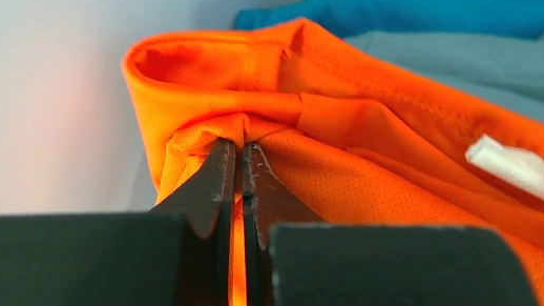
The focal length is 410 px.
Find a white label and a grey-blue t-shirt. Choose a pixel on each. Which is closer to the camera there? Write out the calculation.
White label: at (518, 163), depth ≈ 11.7 cm
Grey-blue t-shirt: at (476, 58), depth ≈ 14.8 cm
Depths: 11.7 < 14.8
Answer: white label
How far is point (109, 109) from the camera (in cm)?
17.5
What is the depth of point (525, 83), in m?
0.135
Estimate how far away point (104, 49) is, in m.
0.158
